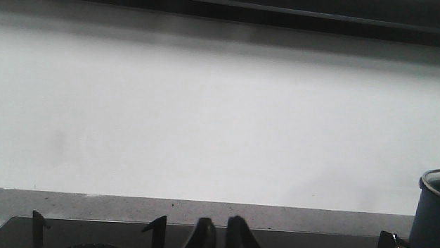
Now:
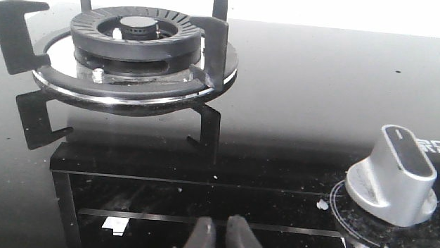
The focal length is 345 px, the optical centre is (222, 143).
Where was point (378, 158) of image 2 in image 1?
out of view
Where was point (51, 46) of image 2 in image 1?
out of view
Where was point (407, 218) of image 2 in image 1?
out of view
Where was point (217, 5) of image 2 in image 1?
[156, 235]
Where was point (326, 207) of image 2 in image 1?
out of view
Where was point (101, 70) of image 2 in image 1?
out of view
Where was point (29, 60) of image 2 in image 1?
out of view
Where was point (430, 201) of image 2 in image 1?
out of view
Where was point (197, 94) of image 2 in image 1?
out of view
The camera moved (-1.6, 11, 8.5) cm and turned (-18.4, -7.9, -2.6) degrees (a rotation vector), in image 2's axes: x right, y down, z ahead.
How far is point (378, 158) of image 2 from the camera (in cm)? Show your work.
Match in image 1: out of view, so can't triangulate
Estimated depth ≈ 17.3 cm
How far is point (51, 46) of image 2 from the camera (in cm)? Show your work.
Match in image 1: out of view, so can't triangulate
Estimated depth ≈ 31.5 cm
